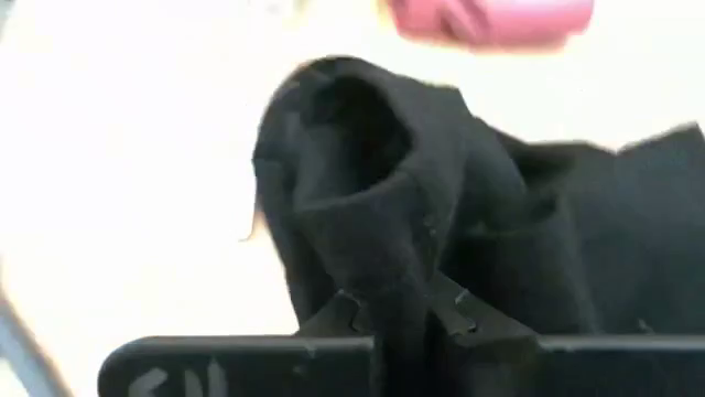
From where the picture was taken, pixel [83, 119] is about 19.4 centimetres away.
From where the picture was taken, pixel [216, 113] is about 19.2 centimetres away.
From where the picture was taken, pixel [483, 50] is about 20.0 centimetres away.
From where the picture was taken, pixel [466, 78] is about 19.4 centimetres away.
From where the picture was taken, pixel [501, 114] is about 18.4 centimetres away.
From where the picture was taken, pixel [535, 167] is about 15.6 centimetres away.
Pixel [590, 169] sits 15.5 centimetres from the camera.
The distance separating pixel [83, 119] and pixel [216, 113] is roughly 7.5 centimetres.
